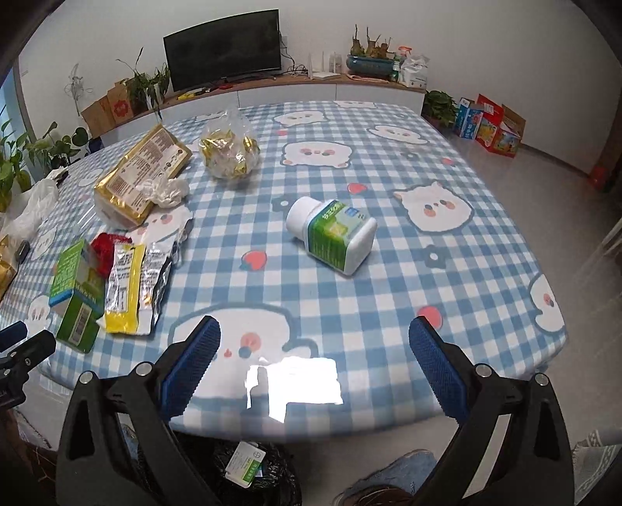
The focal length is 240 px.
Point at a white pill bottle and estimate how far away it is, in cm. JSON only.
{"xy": [335, 232], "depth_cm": 17.5}
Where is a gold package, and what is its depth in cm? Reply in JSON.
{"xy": [158, 157], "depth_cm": 26.8}
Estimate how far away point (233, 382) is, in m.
0.14
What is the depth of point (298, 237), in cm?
20.6
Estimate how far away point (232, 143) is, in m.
0.24
